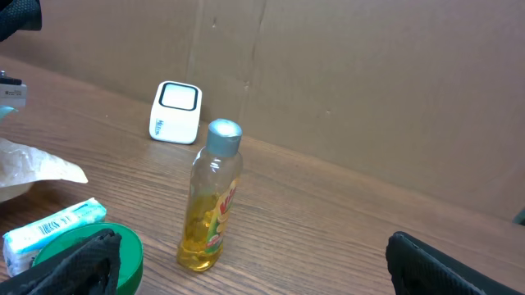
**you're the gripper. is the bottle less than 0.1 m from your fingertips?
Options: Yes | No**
No

